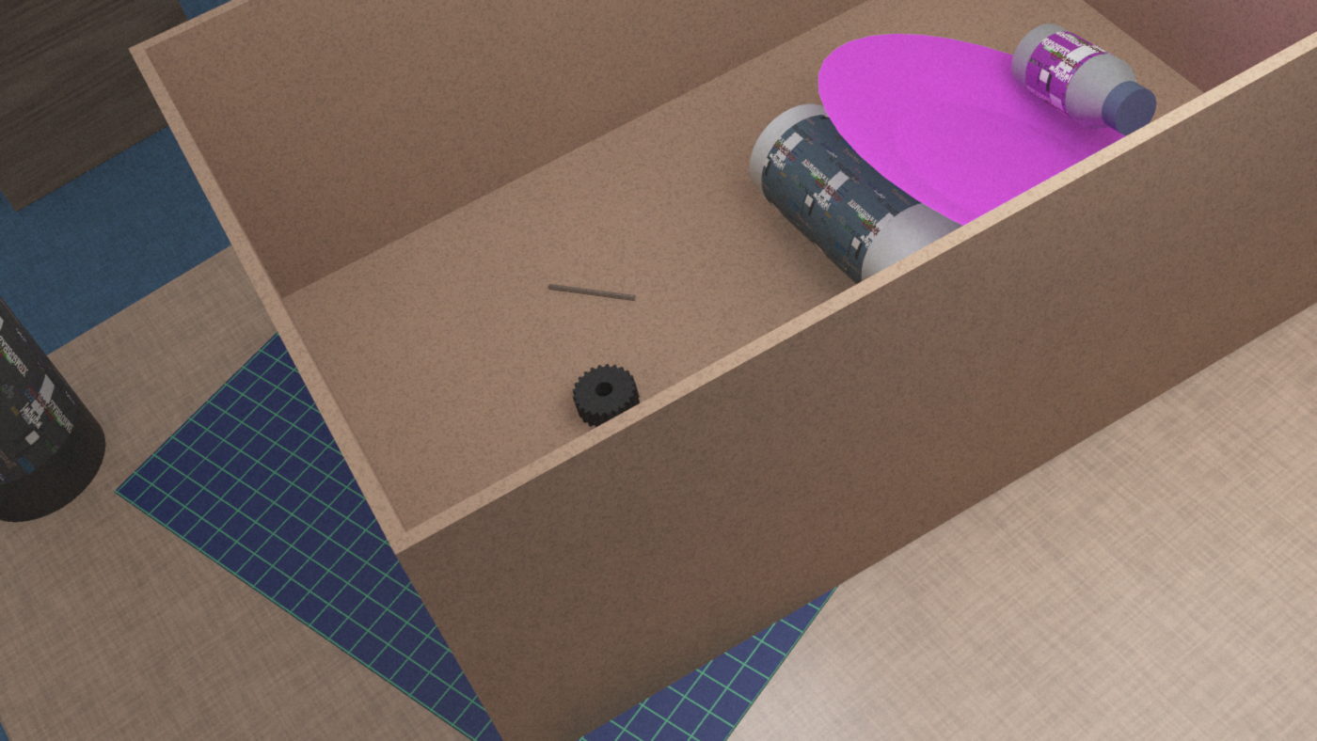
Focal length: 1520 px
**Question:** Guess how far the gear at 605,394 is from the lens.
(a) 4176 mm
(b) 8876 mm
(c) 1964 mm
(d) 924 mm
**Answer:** d

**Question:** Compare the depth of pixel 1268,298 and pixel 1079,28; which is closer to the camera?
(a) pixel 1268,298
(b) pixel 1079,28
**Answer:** a

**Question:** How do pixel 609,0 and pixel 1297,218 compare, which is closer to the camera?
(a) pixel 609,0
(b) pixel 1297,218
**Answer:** b

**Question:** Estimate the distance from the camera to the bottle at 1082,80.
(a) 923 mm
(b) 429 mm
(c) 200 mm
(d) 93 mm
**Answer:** a

